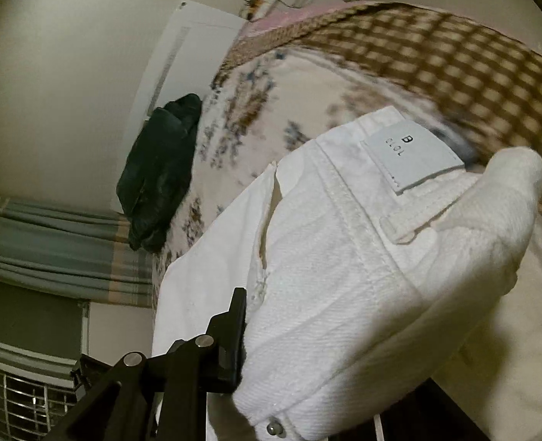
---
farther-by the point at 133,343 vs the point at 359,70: 1.01 m
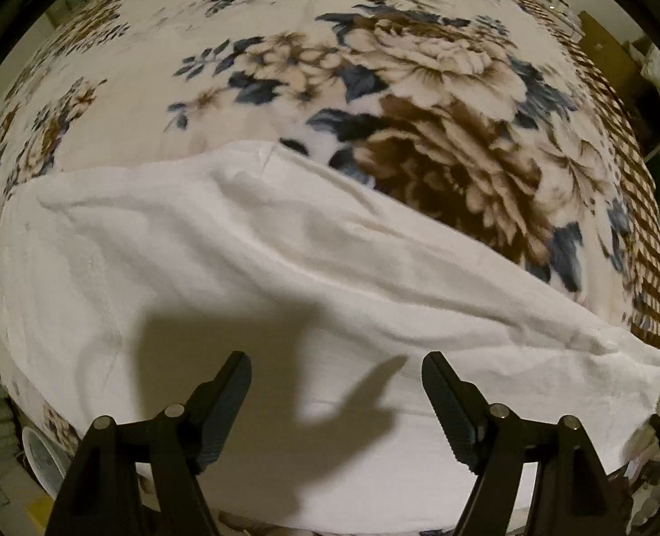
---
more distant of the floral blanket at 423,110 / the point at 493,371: the floral blanket at 423,110
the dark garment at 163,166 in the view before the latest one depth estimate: 1.30 m
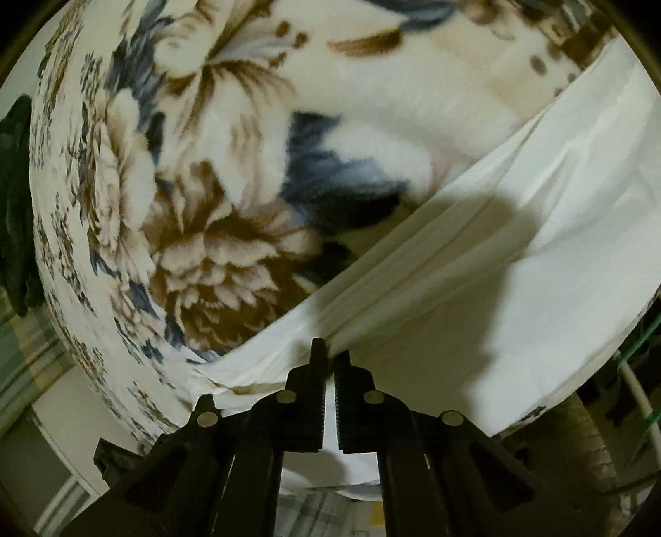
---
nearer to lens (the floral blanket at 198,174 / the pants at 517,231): the pants
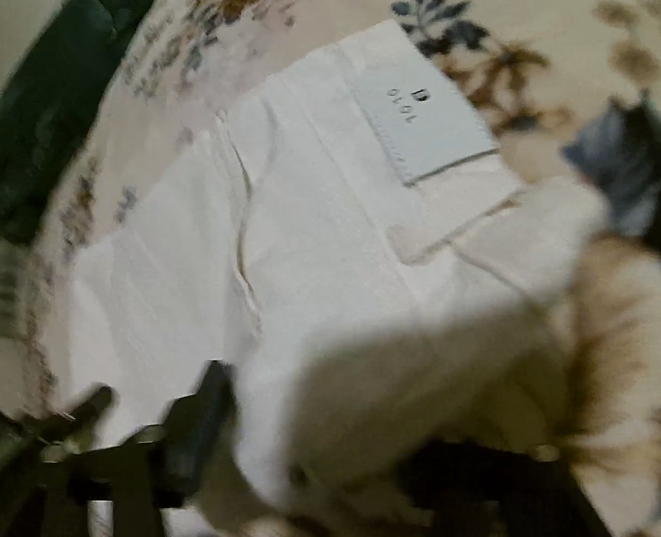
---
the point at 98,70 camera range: 0.74 m
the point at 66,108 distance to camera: 0.69 m
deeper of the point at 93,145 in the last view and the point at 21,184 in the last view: the point at 21,184 in the last view
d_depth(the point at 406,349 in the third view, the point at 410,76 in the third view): 0.04 m
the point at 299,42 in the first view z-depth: 0.57 m
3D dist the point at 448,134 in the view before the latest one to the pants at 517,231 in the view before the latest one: 0.05 m
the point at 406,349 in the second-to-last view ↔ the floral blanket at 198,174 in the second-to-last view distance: 0.15 m
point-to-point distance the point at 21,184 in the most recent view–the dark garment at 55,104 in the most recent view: 0.30 m
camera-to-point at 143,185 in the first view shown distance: 1.33 m
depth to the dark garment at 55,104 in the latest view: 0.66 m
